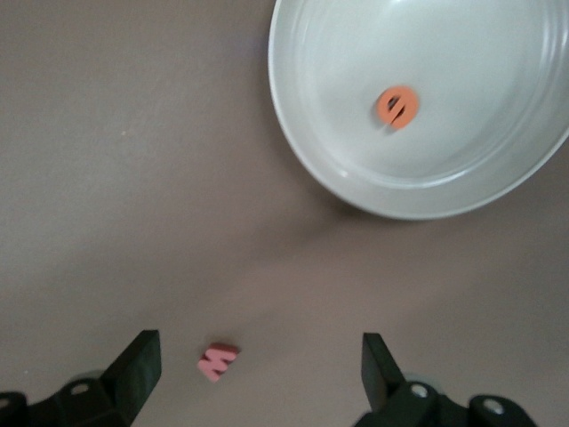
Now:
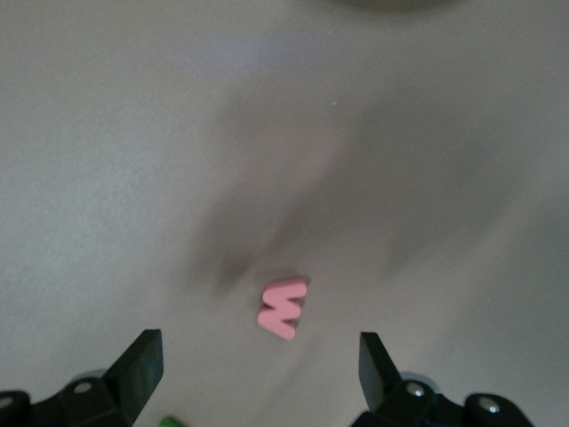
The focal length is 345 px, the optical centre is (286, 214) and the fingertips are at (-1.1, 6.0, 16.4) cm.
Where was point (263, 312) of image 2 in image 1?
[202, 361]
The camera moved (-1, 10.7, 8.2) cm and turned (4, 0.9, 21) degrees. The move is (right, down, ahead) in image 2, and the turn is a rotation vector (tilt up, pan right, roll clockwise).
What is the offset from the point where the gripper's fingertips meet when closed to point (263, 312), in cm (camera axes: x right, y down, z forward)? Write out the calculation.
Match in image 1: (202, 361)
Lens distortion: small
Without the rotation = (202, 361) rotated by (-4, -0.9, -21) degrees = (258, 413)
Disparity in y = 413 - 312 = 101 px
Pixels from centre = 413 - 214 = 199 px
Depth = (focal length × move down - pixels from centre × move ahead) / disparity = (345 × 10.7 - 199 × 8.2) / 101 = (3691.5 - 1631.8) / 101 = 2059.7 / 101 = 20.4 cm
Right of the camera = (x - centre x) × depth / focal length = (263 - 286) × 20.4 / 345 = -1.4 cm
Down from the camera = (y - centre y) × depth / focal length = (312 - 214) × 20.4 / 345 = 5.8 cm
Offset = (right, down, depth) - fingertips = (-1.4, 5.8, 20.4) - (-1.1, 6.0, 16.4) = (-0.3, -0.2, 4.0) cm
Between the fingers? no
